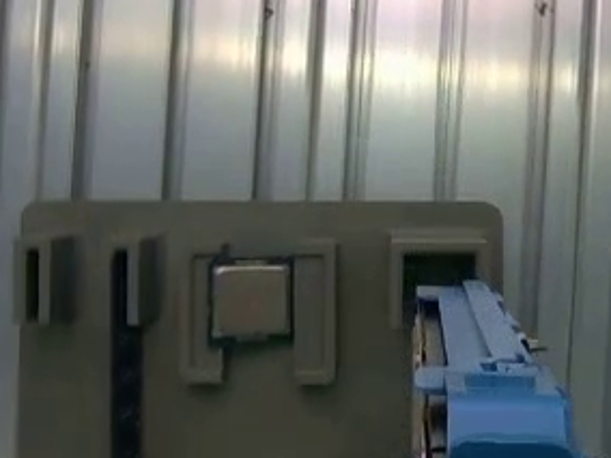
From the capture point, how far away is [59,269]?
1.222 ft

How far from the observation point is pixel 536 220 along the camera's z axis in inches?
14.41

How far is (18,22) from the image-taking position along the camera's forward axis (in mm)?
392

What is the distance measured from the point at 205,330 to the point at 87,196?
0.082 m

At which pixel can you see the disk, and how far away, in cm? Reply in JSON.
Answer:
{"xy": [482, 342], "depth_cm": 17.7}

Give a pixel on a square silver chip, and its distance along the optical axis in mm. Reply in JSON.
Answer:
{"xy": [252, 297], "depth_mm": 366}

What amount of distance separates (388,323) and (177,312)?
0.295 ft

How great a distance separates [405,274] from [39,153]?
0.573 feet

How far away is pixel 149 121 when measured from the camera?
385mm

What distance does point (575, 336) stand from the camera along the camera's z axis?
36.6cm

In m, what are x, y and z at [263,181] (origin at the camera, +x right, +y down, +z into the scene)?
(-0.017, -0.021, 0.380)

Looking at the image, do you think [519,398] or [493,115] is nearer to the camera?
[519,398]

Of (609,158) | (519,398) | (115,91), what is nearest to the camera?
(519,398)

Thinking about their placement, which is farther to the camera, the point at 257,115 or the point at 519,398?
the point at 257,115

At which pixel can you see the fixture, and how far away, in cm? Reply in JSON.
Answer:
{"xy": [89, 351], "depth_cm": 38.6}

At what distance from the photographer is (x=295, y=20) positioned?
374 mm

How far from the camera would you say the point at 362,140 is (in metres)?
0.373

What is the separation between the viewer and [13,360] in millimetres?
399

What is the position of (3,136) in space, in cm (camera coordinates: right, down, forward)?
(-13.2, -4.1, 39.6)

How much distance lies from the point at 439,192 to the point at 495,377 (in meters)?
0.230
